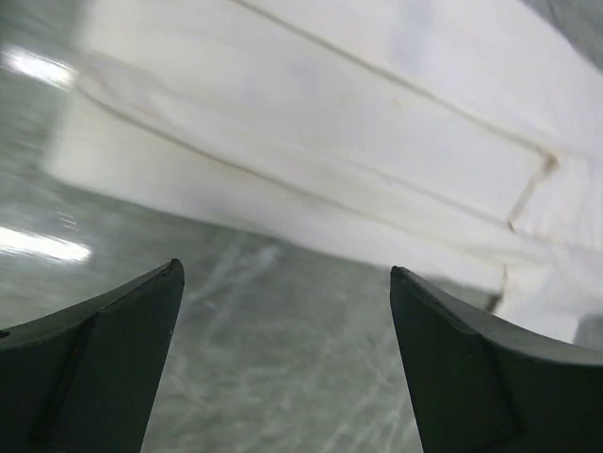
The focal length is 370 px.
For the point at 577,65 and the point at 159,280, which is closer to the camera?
the point at 159,280

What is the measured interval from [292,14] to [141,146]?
0.444 feet

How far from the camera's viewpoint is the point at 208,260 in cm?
26.6

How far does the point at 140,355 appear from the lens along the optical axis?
0.111 m

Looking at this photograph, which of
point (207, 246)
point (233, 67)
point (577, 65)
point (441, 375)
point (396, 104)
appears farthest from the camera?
point (577, 65)

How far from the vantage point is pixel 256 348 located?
29.8 centimetres

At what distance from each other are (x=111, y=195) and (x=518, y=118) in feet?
1.191

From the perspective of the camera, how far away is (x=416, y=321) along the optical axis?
0.114 m

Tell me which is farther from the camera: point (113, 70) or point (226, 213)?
point (226, 213)

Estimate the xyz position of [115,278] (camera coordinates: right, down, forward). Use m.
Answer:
(-0.123, 0.033, 0.244)

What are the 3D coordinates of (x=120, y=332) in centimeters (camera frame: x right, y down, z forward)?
(-4.9, 2.8, 9.9)

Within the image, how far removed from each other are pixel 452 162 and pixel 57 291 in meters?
0.325

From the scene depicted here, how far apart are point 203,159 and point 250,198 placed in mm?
43

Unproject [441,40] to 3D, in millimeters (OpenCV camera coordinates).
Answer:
(116, -155, 301)

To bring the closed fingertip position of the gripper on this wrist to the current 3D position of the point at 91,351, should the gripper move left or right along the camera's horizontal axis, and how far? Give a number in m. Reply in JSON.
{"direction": "left", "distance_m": 0.043}

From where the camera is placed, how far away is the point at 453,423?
0.287ft

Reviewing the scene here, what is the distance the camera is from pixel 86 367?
0.275 feet

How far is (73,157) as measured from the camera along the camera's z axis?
0.721ft

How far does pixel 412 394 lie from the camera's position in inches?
4.72

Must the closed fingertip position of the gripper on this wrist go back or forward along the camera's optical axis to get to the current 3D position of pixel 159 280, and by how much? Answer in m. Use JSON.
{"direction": "back", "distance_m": 0.024}

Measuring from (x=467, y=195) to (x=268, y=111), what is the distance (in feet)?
0.681

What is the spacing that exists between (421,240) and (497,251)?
104mm

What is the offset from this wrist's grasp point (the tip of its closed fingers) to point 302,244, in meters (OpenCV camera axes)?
(0.008, -0.005, 0.143)

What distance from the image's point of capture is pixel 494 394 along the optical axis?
69mm

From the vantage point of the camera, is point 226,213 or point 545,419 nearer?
point 545,419

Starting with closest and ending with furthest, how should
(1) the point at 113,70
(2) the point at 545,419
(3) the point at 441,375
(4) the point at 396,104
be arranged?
1. (2) the point at 545,419
2. (3) the point at 441,375
3. (1) the point at 113,70
4. (4) the point at 396,104

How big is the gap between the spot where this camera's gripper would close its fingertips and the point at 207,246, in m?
0.129
